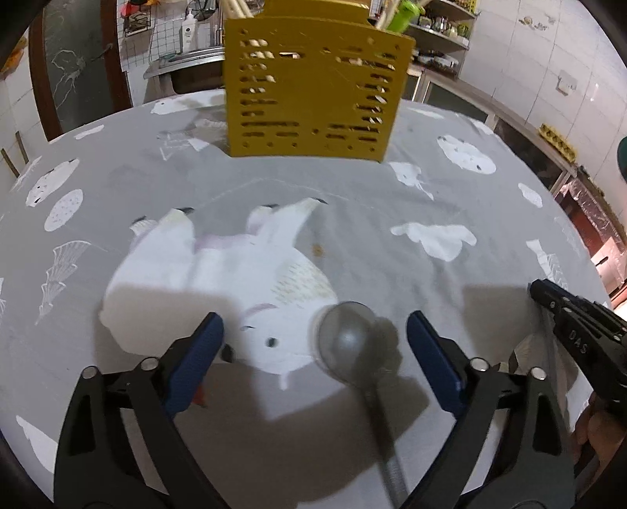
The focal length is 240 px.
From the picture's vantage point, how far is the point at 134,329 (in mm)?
104

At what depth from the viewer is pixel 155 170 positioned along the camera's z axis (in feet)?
0.608

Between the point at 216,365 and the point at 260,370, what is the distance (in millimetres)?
23

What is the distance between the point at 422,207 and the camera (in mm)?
187

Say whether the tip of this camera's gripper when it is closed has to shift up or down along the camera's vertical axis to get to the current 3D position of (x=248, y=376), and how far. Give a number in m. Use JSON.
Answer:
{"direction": "down", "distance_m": 0.026}

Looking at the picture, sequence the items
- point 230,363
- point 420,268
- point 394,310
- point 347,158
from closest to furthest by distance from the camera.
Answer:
1. point 230,363
2. point 394,310
3. point 420,268
4. point 347,158

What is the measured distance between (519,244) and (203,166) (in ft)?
1.036

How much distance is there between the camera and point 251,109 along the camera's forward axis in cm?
17.4

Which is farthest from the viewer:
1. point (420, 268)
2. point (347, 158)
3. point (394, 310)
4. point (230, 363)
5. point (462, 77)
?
point (462, 77)

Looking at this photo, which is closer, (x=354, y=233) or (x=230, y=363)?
(x=230, y=363)

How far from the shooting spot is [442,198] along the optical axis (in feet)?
0.656

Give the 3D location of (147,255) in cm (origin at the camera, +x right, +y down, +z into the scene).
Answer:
(-11.1, 0.4, 13.4)

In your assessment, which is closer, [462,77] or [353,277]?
[353,277]

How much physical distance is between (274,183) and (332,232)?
65mm

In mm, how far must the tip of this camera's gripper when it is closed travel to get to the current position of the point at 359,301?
27

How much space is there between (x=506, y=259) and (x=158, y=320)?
0.265 m

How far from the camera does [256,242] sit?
14.9 centimetres

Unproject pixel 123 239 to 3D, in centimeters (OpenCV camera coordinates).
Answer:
(-14.1, -0.8, 13.9)

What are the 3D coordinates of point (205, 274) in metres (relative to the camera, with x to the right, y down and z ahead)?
(-0.063, 0.015, 0.132)

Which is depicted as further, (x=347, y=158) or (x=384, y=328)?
(x=347, y=158)

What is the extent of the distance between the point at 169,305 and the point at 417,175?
233mm

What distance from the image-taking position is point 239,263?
0.139 m

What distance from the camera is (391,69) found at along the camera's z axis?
0.500ft

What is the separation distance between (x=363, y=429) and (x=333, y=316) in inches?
2.46

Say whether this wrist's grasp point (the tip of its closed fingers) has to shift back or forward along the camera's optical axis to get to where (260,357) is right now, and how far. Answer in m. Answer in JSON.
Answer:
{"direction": "back", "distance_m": 0.023}

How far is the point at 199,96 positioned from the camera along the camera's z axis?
300mm

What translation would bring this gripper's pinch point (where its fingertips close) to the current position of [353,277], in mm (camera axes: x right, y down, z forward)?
(24, -18, 10)
